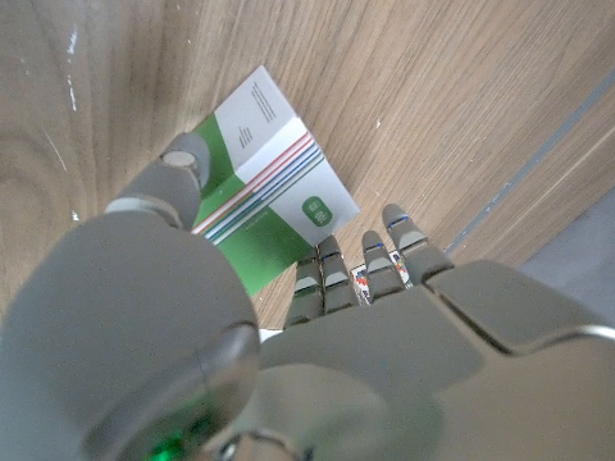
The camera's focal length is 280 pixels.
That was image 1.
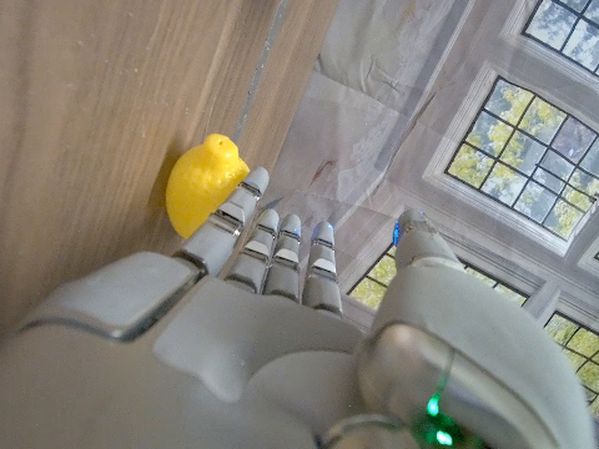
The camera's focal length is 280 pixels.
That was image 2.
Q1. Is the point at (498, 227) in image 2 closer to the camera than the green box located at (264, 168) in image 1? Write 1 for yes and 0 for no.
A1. 0

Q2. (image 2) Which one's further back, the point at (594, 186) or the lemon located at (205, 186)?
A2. point at (594, 186)

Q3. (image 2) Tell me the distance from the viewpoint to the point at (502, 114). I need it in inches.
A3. 18.6

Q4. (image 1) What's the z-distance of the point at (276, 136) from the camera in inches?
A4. 4.8

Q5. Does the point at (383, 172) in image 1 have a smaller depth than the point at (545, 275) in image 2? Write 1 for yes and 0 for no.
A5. 1

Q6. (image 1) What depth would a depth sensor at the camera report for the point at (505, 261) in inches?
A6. 19.5

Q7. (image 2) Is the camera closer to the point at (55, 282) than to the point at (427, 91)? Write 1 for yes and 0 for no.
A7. 1

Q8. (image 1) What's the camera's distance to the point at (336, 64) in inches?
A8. 6.9

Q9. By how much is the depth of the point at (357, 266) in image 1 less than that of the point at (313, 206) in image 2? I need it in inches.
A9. 8.1

